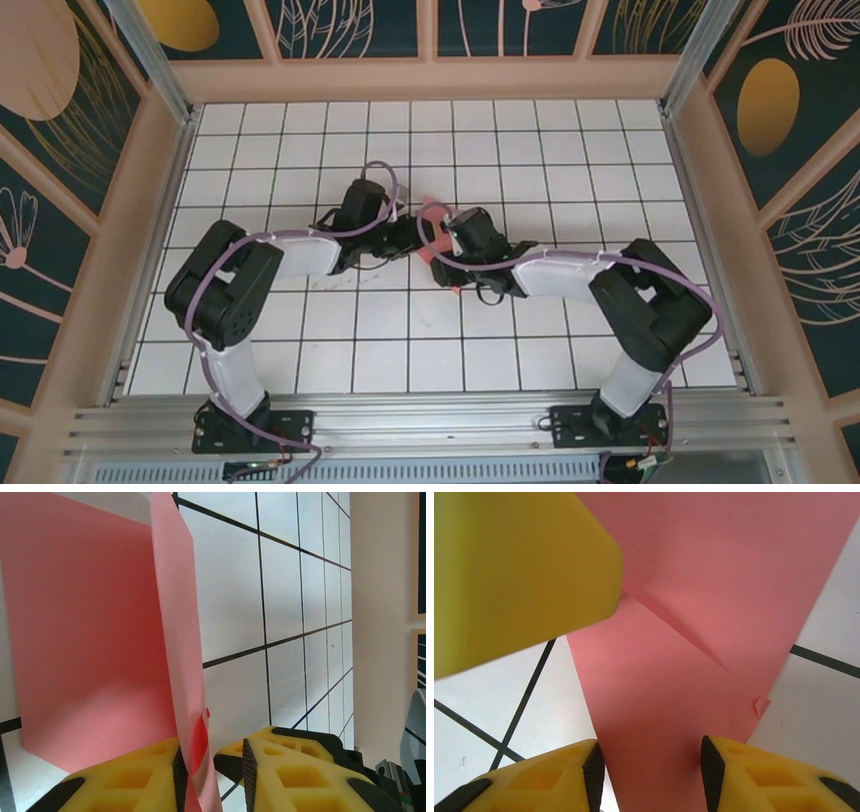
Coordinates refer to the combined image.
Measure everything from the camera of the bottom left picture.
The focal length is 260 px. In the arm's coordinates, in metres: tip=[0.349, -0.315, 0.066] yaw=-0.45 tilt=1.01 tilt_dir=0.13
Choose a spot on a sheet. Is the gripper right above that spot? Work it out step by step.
Sheet: pixel (86, 639)
Where the gripper would land: (124, 725)
Gap right in the image ≈ -0.020 m
Gap up in the image ≈ 0.041 m
Image right, in the arm's axes = (cos(yaw), sin(yaw)) = (cos(-0.45), sin(-0.45)) = (0.900, -0.435)
Image up, in the arm's axes = (-sin(yaw), cos(yaw)) = (0.435, 0.900)
Move = gap right × image right + gap up × image up = -0.020 × (0.900, -0.435) + 0.041 × (0.435, 0.900) = (0.000, 0.046) m
Goal = tip + move = (0.349, -0.315) + (0.000, 0.046) = (0.349, -0.269) m
Distance to move = √(0.000² + 0.046²) = 0.046 m
Lined up (within 0.02 m)? 0.046 ≥ 0.02, so no
